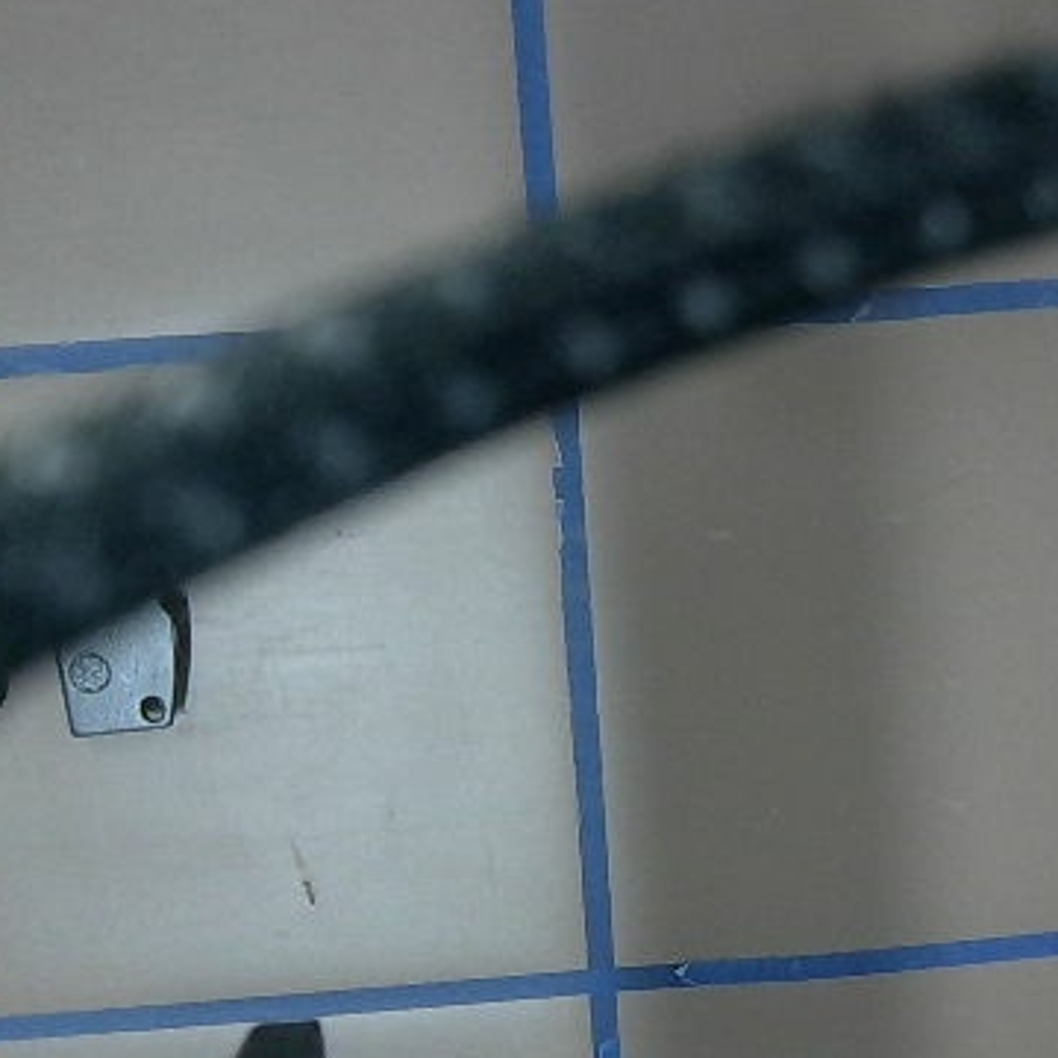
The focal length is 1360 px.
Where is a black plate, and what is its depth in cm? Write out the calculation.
Location: (127, 683)
Edge pixels: (59, 676), (190, 657)
Size in pixels = sqrt((190 - 59)^2 + (676 - 657)^2) = 132 px
Real size ≈ 4.4 cm
Distance = focal length * real size / size in pixels = 1360 * 4.4 / 132 = 45.3 cm
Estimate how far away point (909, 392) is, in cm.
46.3
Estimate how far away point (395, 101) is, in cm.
43.5
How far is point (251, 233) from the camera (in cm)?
44.1
